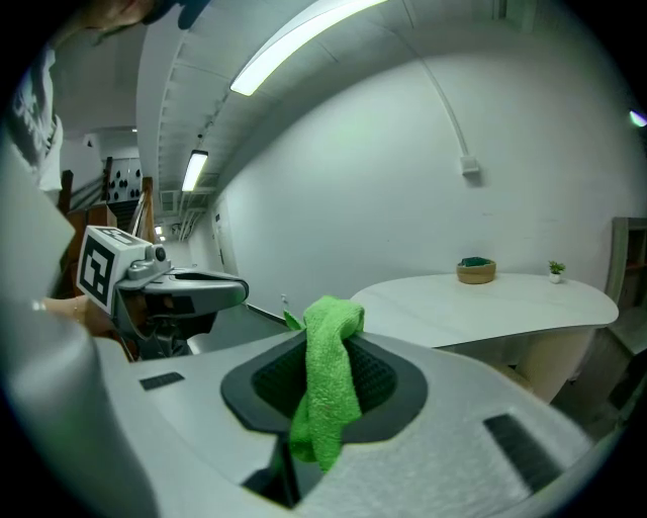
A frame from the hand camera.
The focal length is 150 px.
Q: The spot at pixel <361, 195> and the spot at pixel <450, 340>: which of them is farther from the lens? Answer in a sentence.
A: Of the spot at pixel <361, 195> and the spot at pixel <450, 340>, the one with the larger depth is the spot at pixel <361, 195>.
Q: The spot at pixel <235, 271> and the spot at pixel <347, 269>: which of them is farther from the lens? Answer in a sentence.
A: Of the spot at pixel <235, 271> and the spot at pixel <347, 269>, the one with the larger depth is the spot at pixel <235, 271>.
Q: The spot at pixel <433, 288> and the spot at pixel <283, 142>: which of them is farther from the lens? Answer in a sentence.
A: Of the spot at pixel <433, 288> and the spot at pixel <283, 142>, the one with the larger depth is the spot at pixel <283, 142>.
Q: Tell me how far into the scene the spot at pixel <190, 206> sits, measured from the camera. Use centimeters. A rough figure will do. Answer in a sentence.
A: The camera depth at the spot at pixel <190, 206> is 298 cm.
